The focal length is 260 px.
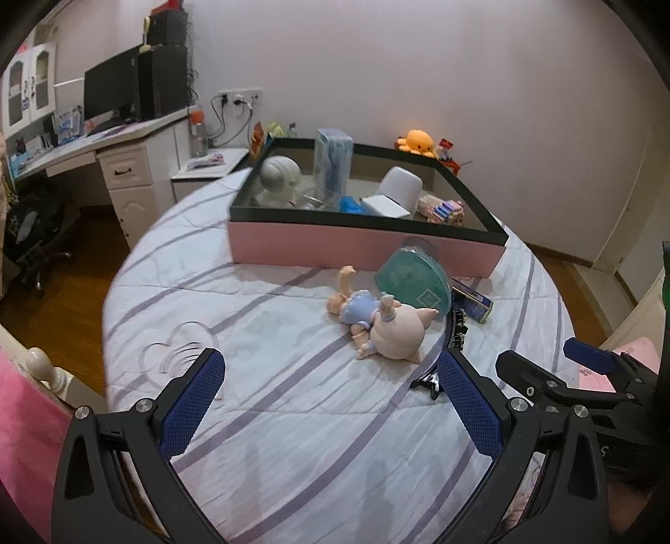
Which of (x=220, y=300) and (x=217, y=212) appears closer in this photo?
(x=220, y=300)

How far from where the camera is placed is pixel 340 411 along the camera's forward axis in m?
0.144

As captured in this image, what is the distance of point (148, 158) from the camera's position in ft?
2.531

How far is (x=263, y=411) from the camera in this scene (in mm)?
138

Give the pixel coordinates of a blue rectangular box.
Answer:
[473,299]

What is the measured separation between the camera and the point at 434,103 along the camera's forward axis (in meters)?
1.064

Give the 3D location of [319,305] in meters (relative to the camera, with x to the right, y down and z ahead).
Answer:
(-0.007, 0.024, 0.205)

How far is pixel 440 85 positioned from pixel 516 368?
1.448m

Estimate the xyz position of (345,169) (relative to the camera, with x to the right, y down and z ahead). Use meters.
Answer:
(0.019, -0.126, 0.286)

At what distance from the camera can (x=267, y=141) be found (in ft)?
3.351

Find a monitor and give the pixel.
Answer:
(117, 96)

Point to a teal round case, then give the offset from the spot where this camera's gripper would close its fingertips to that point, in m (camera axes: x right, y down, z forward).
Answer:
(415, 283), offset (0.069, -0.029, 0.066)

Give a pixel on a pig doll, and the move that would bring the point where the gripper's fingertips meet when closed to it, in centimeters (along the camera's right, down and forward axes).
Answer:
[377, 322], offset (3.3, -0.3, 4.1)

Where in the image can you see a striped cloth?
[293,419]

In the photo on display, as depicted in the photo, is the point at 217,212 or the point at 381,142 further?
the point at 381,142

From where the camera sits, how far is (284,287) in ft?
0.703

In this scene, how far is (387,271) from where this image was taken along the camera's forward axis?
0.205 metres

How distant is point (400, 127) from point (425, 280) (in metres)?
1.303

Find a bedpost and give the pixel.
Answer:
(42, 364)

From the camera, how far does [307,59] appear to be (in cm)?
93.1

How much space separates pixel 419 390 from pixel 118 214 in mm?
1380

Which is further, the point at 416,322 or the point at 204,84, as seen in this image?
the point at 204,84

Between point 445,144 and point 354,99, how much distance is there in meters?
0.554
